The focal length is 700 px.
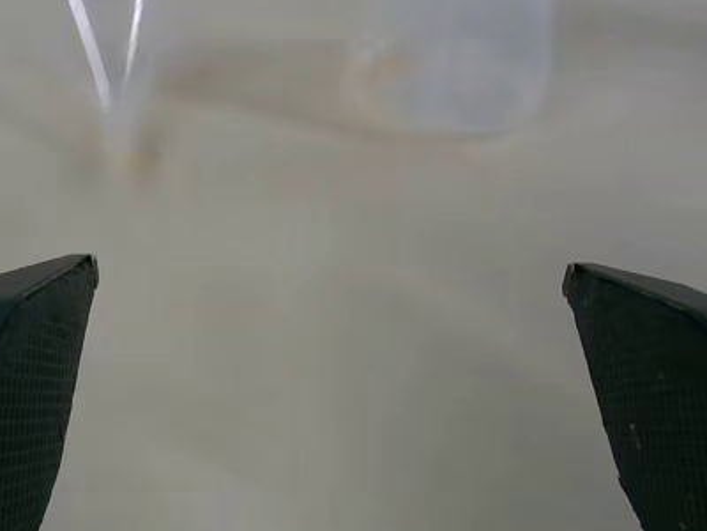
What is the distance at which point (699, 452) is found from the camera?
0.075 m

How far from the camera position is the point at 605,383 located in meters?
0.095

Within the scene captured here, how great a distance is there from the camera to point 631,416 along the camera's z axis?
88 millimetres

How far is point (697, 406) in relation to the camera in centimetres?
7.6

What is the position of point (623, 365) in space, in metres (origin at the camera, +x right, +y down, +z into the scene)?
(0.033, 0.012, 0.090)

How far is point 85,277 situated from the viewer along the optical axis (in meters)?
0.096

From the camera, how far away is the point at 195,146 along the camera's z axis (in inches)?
9.42

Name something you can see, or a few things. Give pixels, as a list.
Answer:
- funnel (119, 61)

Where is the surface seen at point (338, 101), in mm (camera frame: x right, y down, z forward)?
(-6, -63, 264)

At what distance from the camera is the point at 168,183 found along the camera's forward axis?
224 mm

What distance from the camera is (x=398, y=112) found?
26.2cm
